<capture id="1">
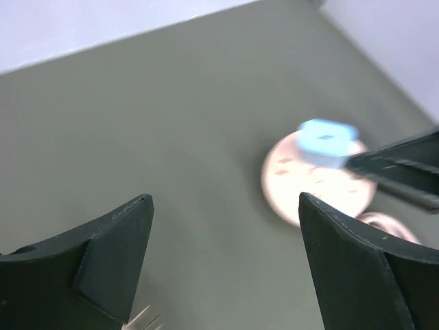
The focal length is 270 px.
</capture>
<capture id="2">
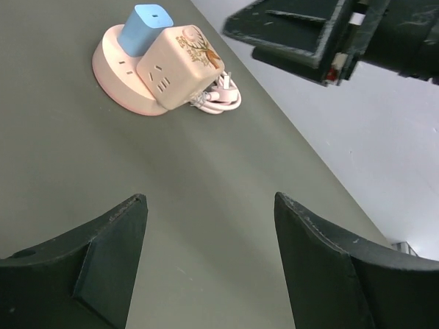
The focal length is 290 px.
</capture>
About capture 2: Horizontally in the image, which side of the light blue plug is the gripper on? right
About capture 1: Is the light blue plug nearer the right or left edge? right
